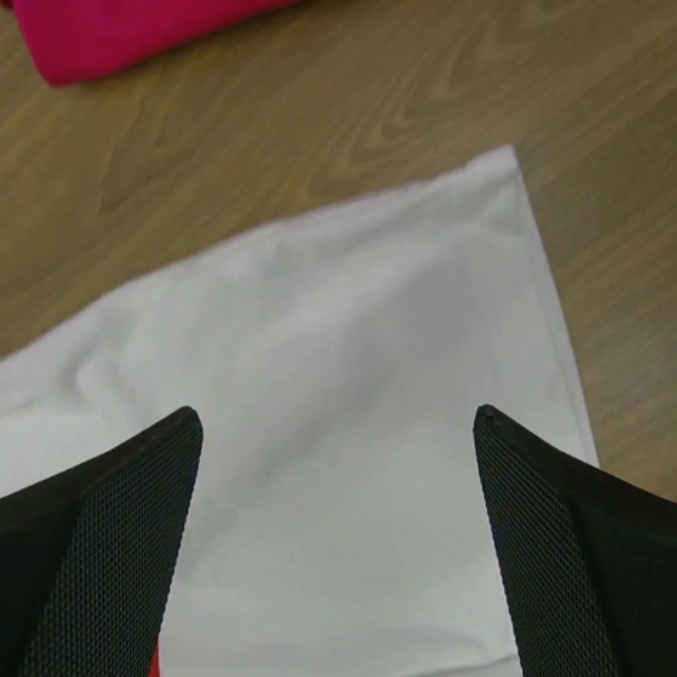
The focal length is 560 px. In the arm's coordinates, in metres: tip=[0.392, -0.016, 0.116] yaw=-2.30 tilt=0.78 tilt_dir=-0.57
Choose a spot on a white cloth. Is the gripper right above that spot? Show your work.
White cloth: at (334, 342)
Spot straight below the gripper: (379, 367)
Offset right in the picture ≈ -0.019 m
Offset up in the picture ≈ 0.011 m
Picture right, in the arm's axes = (cos(yaw), sin(yaw)) = (cos(-2.30), sin(-2.30)) = (-0.666, -0.746)
Picture up, in the arm's axes = (-sin(yaw), cos(yaw)) = (0.746, -0.666)
Move = offset right × picture right + offset up × picture up = -0.019 × (-0.666, -0.746) + 0.011 × (0.746, -0.666) = (0.021, 0.007) m
Goal = tip + move = (0.392, -0.016) + (0.021, 0.007) = (0.413, -0.009) m
Distance to move = √(0.021² + 0.007²) = 0.022 m
Lined up (within 0.02 m)? 0.022 ≥ 0.02, so no
